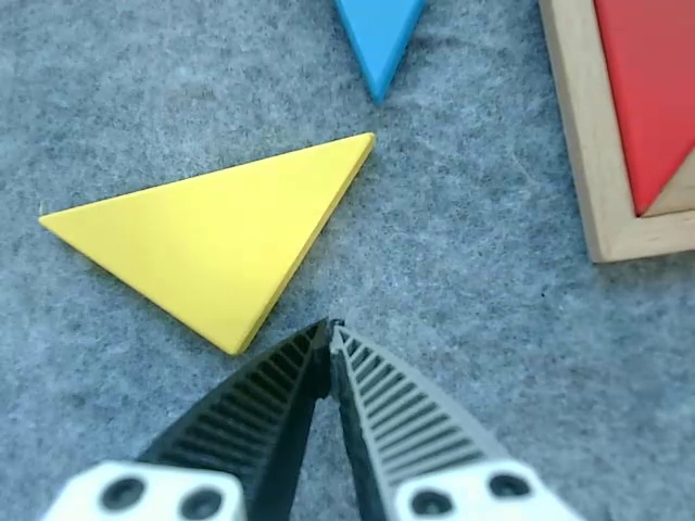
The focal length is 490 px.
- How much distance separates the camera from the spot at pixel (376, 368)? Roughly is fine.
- 0.10 m.
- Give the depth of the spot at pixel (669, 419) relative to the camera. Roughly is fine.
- 0.12 m.
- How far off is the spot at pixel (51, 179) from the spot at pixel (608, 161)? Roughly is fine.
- 0.15 m.
